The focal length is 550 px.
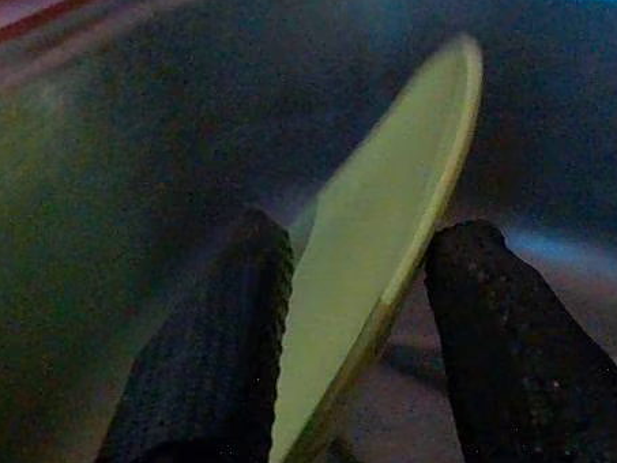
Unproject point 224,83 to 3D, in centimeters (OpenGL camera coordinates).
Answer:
(-4.5, 7.8, -28.7)

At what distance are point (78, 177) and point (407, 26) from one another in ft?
0.599

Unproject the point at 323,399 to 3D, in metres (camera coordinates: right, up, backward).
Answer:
(0.003, -0.029, -0.095)

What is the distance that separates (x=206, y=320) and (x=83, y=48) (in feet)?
0.675

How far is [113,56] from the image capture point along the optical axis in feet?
0.798

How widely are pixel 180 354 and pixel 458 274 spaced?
0.043 m

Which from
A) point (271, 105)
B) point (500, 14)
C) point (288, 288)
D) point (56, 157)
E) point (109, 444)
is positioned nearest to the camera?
point (109, 444)

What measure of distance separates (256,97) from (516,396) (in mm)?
259

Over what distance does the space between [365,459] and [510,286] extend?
22.7 centimetres

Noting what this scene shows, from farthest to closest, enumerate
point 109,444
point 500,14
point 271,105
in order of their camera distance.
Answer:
point 271,105 → point 500,14 → point 109,444

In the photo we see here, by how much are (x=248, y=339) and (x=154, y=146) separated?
217 millimetres

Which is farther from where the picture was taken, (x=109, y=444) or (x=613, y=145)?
(x=613, y=145)

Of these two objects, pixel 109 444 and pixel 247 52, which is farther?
pixel 247 52

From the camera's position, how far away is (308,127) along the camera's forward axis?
32.0 centimetres

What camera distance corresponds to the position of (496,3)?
10.43 inches

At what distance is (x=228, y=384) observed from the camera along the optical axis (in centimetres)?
6.4

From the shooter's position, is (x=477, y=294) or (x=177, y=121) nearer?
(x=477, y=294)

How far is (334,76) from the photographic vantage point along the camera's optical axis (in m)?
0.307

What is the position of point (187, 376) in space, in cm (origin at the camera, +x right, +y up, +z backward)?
(-1.4, -1.6, -6.4)

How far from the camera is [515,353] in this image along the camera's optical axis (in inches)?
2.61

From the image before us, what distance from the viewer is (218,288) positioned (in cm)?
7.5

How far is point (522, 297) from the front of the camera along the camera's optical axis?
0.237ft

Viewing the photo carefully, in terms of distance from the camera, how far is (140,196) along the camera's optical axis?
26.8 centimetres
